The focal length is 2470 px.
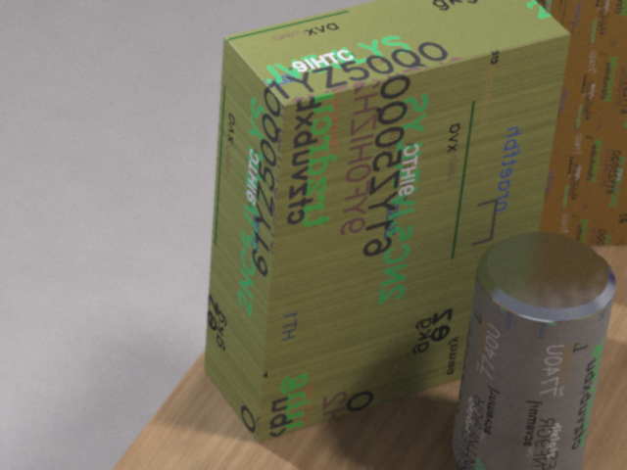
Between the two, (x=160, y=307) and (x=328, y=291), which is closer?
(x=328, y=291)

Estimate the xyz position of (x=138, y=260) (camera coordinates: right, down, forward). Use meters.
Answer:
(-0.177, 0.026, 2.503)

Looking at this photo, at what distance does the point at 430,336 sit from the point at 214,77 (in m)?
1.542

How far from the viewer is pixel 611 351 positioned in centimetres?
131.4

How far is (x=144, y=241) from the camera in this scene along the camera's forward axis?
8.297 feet

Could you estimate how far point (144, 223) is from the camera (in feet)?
8.372

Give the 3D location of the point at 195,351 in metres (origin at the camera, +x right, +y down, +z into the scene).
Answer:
(-0.115, 0.113, 2.400)

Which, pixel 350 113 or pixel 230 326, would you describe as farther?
pixel 230 326

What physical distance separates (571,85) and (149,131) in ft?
4.600

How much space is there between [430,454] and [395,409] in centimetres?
3.7

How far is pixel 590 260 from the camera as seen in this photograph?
1.176 m

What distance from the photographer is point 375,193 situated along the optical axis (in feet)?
3.848

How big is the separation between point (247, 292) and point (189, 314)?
124.5 cm

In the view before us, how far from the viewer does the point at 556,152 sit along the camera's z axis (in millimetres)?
1341

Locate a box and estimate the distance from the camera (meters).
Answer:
(369, 197), 1.173 meters

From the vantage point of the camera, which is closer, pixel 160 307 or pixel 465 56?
pixel 465 56

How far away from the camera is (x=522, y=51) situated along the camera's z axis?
116.5 cm

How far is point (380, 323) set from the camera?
48.42 inches
